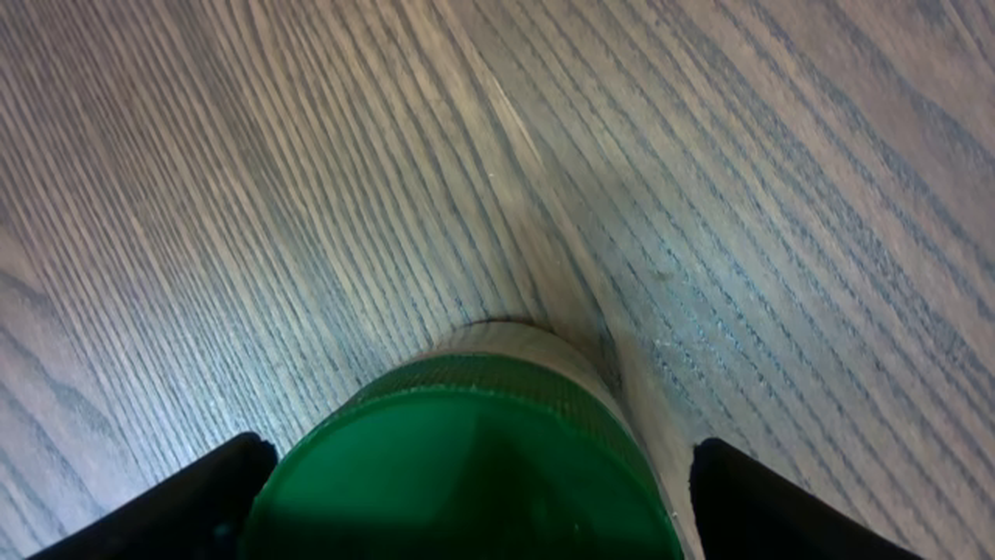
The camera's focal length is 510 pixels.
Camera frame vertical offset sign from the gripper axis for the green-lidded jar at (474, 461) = Up.
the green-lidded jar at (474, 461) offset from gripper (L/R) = 2 millimetres to the left.
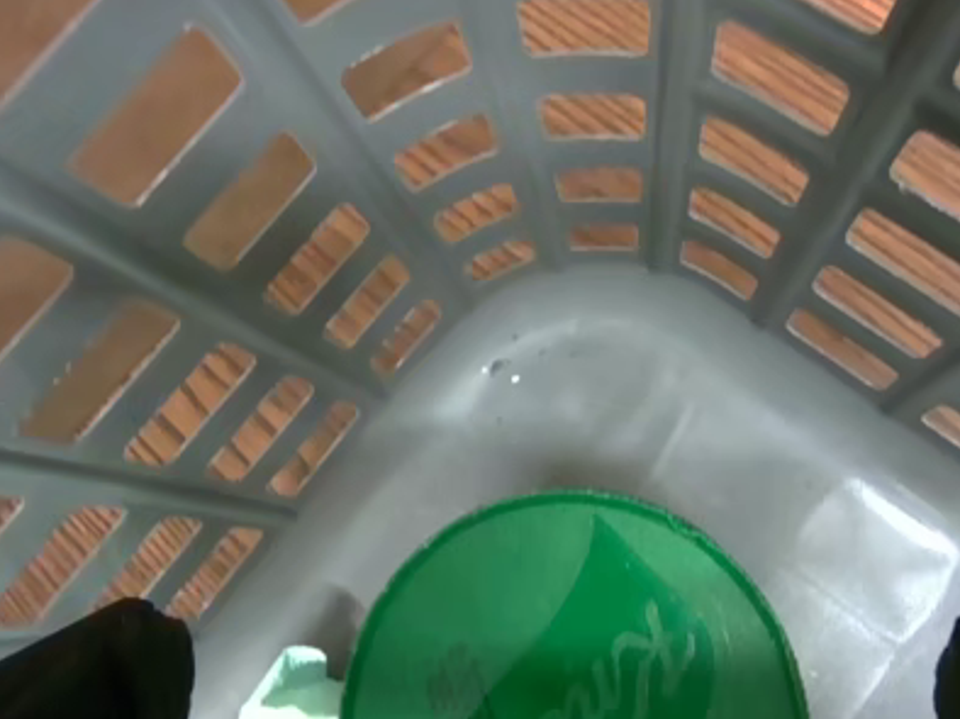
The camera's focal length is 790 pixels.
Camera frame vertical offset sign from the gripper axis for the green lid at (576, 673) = Down.
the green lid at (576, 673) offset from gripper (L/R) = 4 millimetres to the right.
